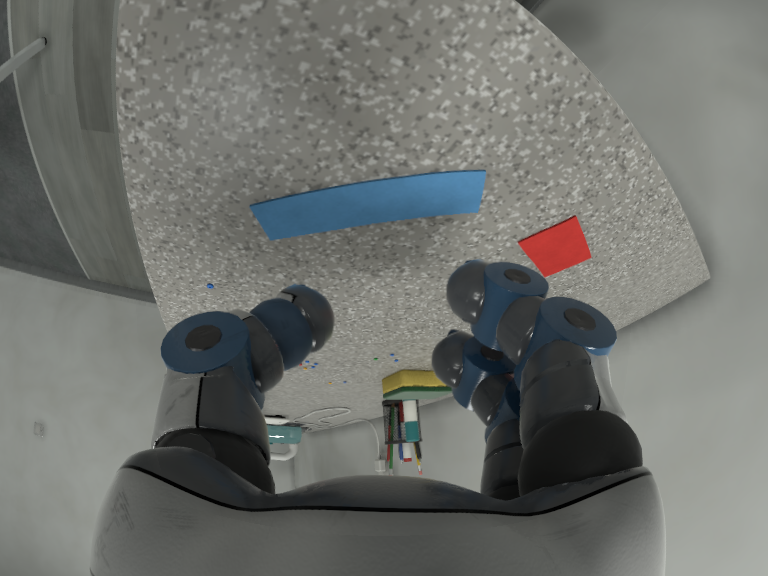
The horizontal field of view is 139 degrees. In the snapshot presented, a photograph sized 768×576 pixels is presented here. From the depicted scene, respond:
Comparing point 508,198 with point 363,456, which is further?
point 363,456

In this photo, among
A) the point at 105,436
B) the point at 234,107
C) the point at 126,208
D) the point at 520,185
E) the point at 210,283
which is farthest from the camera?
the point at 105,436

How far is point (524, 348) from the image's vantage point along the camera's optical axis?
0.078m

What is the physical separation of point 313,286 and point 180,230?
0.314 feet

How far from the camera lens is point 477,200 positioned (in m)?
0.144

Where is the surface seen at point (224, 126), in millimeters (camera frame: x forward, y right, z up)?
(100, -61, 62)

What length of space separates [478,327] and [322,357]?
0.285 meters

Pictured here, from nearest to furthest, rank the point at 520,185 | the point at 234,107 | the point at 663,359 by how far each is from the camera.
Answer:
the point at 234,107 → the point at 520,185 → the point at 663,359

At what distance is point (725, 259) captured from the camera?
0.773 feet

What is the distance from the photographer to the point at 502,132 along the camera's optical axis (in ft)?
0.367

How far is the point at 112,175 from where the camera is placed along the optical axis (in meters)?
1.001

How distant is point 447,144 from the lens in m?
0.118

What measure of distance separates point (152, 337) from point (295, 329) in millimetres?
2375

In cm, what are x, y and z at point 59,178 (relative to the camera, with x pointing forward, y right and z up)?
(89.9, -161.2, 54.4)

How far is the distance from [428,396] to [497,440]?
401 mm

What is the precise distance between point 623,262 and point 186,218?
0.309 metres

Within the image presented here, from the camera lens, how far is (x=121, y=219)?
1248 mm

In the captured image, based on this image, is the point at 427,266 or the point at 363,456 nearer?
the point at 427,266

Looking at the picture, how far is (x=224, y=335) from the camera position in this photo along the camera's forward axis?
77 mm

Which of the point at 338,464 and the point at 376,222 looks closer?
the point at 376,222

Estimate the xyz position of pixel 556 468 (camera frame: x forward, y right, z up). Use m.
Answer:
(0.040, 0.028, -0.029)

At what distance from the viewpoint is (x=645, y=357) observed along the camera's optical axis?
0.332m

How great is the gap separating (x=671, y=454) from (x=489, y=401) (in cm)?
42.8
